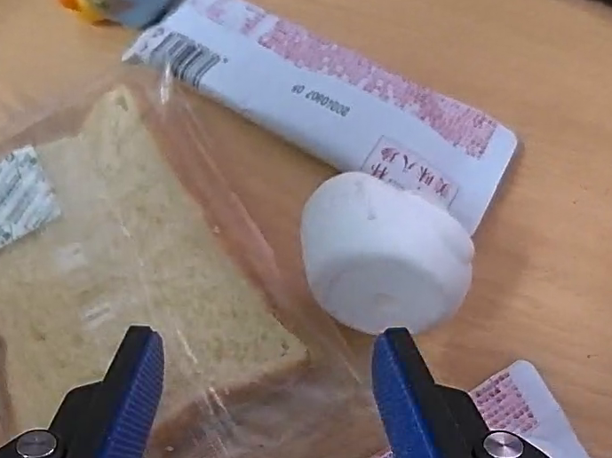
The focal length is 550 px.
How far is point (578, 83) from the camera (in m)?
0.20
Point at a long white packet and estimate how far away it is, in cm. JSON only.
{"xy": [327, 93], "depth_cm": 18.8}
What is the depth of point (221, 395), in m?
0.14
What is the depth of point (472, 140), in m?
0.18
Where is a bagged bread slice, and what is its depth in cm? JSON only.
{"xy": [123, 253], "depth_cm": 15.2}
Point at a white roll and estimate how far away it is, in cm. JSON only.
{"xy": [385, 257], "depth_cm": 12.7}
